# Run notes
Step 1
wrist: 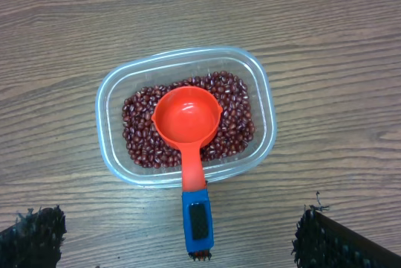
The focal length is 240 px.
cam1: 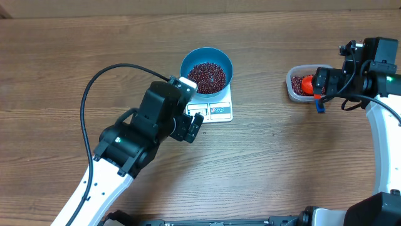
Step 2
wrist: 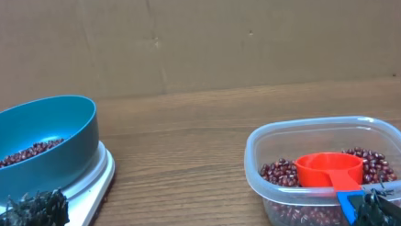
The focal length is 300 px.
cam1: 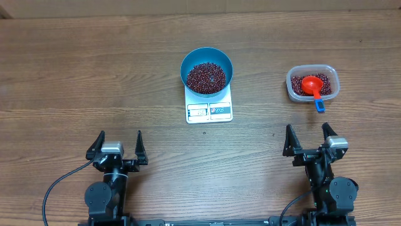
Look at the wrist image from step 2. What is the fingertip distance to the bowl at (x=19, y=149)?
42.1 cm

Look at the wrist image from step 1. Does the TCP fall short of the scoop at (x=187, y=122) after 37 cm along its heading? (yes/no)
no

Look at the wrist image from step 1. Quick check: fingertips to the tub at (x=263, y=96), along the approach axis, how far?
13.7 cm

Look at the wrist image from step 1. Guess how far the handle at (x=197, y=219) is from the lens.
19.0 cm

